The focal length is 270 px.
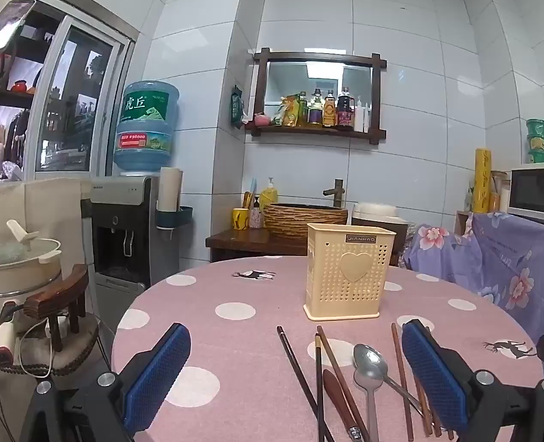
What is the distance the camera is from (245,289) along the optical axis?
1.767 ft

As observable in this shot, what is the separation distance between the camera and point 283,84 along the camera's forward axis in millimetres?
1426

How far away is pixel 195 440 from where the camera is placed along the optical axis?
162 mm

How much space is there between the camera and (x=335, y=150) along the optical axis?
4.581 ft

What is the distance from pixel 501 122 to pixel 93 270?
7.316ft

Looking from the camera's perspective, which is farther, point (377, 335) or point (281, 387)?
point (377, 335)

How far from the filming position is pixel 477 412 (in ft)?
0.13

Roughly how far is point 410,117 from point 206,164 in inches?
44.74

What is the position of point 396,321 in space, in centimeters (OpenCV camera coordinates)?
(21.8, 17.5, 40.0)

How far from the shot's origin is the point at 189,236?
1.17m

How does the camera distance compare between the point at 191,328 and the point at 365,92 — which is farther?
the point at 365,92

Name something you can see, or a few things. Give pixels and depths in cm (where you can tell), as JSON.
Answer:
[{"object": "basin", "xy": [304, 217]}, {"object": "pot", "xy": [16, 265]}, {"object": "cream perforated utensil holder", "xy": [348, 271], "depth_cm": 40.1}, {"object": "water dispenser", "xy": [123, 227]}, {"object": "round pink dotted table", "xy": [218, 346], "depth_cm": 32.0}, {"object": "small wooden chair", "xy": [59, 301]}]

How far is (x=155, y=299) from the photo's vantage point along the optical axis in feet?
1.48

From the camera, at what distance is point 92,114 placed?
942mm

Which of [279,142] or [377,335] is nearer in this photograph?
[377,335]

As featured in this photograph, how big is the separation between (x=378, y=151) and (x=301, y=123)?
1.484 feet

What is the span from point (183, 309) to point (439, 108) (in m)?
1.63

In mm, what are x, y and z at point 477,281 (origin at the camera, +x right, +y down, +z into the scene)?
(870, 239, 850)
